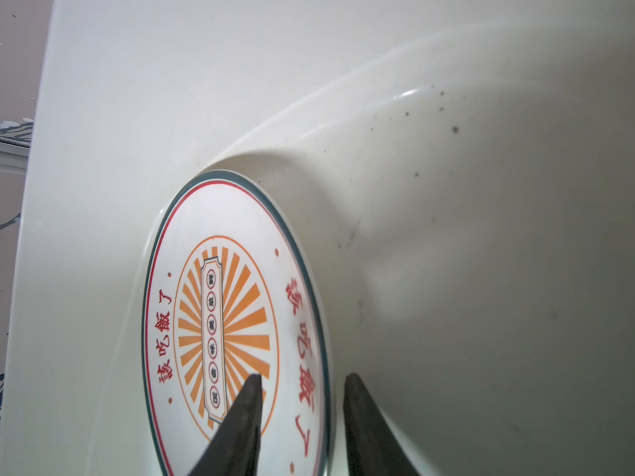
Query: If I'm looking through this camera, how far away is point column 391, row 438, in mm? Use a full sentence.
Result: The depth of point column 391, row 438 is 68 mm.
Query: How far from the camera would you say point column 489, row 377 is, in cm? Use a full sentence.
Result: Point column 489, row 377 lies at roughly 8 cm from the camera.
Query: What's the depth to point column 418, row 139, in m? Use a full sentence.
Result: Looking through the camera, point column 418, row 139 is about 0.09 m away.
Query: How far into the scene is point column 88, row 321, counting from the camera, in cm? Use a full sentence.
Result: Point column 88, row 321 lies at roughly 19 cm from the camera.
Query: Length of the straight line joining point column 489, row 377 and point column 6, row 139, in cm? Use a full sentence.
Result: In the real scene, point column 489, row 377 and point column 6, row 139 are separated by 66 cm, point to point.
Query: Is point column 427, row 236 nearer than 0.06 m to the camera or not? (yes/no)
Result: no
